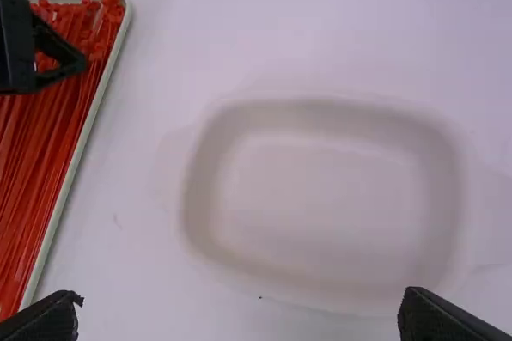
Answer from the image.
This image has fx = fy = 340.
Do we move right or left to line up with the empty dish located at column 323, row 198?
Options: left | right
right
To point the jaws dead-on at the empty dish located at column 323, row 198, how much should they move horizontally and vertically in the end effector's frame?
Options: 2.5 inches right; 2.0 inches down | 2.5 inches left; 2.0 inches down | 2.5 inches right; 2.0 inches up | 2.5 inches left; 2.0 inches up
2.5 inches right; 2.0 inches down
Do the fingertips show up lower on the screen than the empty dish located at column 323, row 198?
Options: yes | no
yes
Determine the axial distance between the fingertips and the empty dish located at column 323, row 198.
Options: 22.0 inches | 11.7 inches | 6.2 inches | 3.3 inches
6.2 inches
